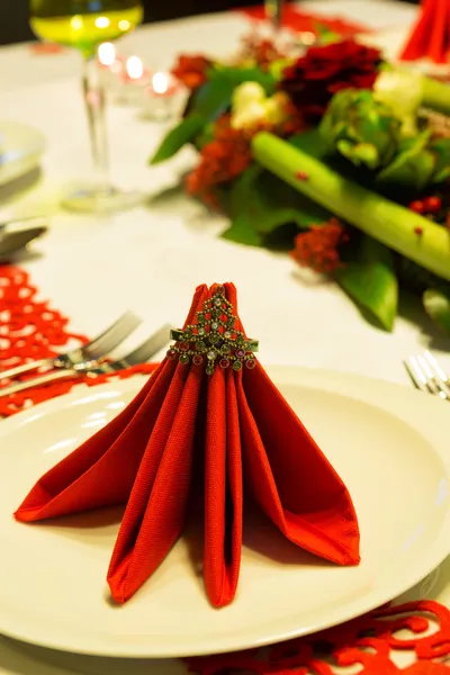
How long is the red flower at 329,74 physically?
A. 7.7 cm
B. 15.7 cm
A
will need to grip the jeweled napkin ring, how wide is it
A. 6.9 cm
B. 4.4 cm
B
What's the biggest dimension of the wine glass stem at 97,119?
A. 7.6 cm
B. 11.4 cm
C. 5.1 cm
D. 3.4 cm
B
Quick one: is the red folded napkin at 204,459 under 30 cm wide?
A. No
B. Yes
B
